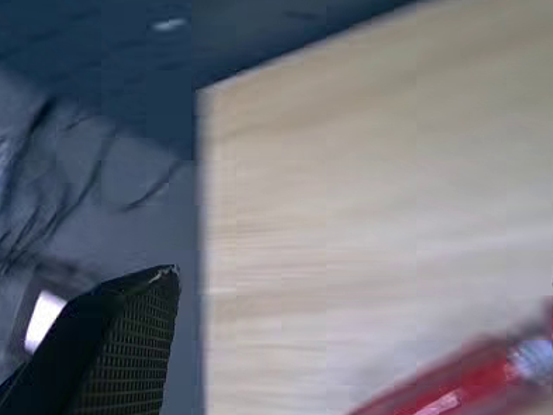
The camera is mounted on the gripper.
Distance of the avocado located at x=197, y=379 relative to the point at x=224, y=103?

This photo doesn't show any avocado.

Along the viewing direction, how far away is the point at x=418, y=2?

The point at x=418, y=2 sits about 23.1 centimetres away.

